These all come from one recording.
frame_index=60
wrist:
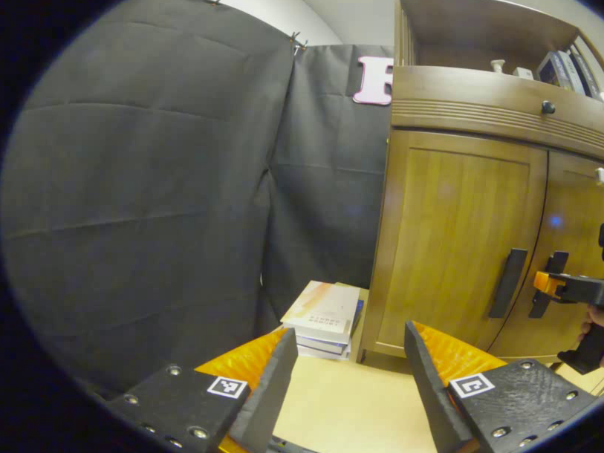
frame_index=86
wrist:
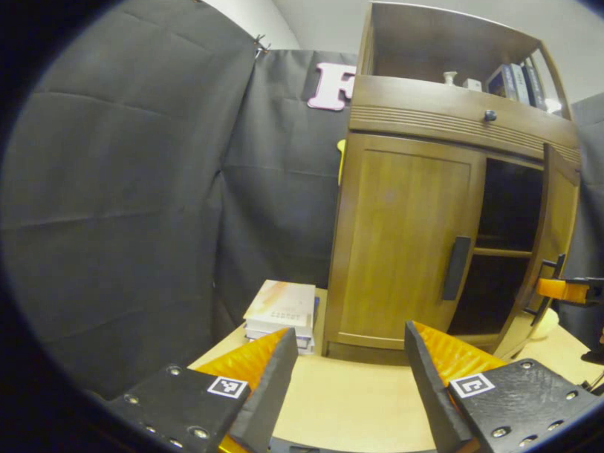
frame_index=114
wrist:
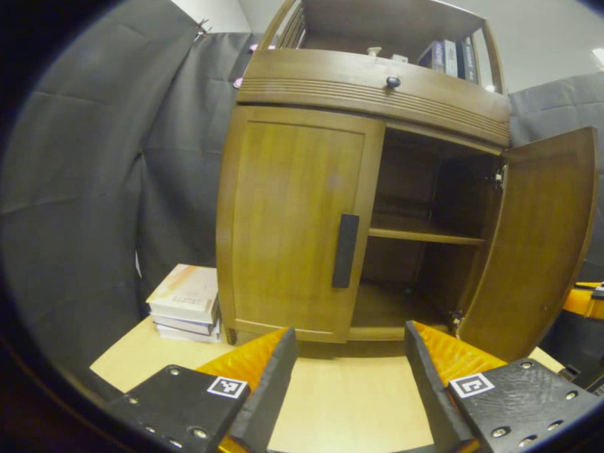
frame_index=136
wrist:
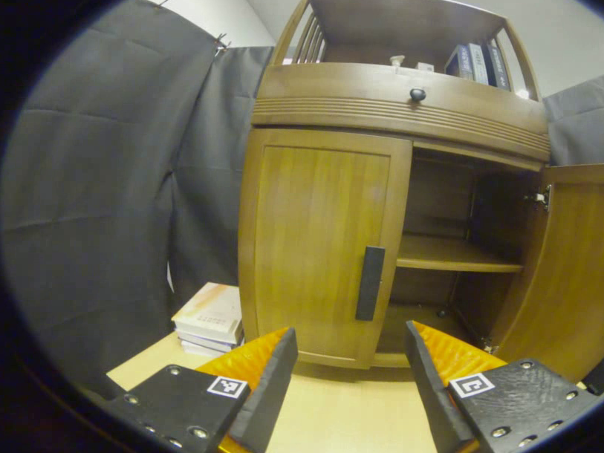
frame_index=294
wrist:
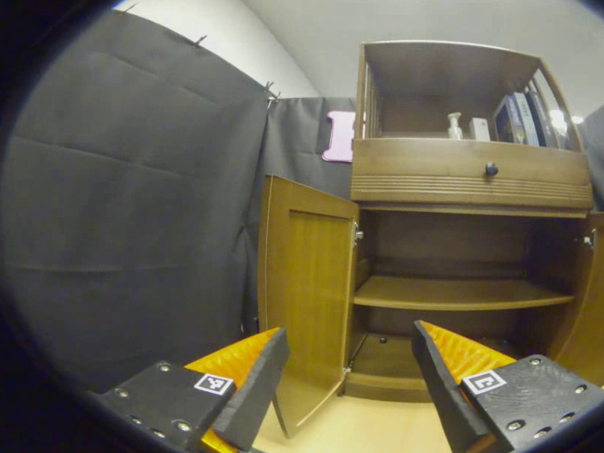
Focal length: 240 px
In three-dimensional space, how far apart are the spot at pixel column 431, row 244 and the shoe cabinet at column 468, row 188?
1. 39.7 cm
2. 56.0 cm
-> 1
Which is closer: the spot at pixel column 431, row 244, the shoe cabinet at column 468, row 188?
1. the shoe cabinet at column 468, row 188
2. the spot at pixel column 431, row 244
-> 1
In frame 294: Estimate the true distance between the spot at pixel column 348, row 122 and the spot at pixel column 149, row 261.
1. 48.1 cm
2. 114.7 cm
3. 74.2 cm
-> 2
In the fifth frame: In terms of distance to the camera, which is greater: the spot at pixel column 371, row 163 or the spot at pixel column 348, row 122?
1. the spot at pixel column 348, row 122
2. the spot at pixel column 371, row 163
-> 1
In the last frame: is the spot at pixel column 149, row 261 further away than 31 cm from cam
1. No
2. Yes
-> 2
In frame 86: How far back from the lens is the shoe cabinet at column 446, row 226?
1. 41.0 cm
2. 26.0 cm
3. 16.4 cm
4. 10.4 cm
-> 1
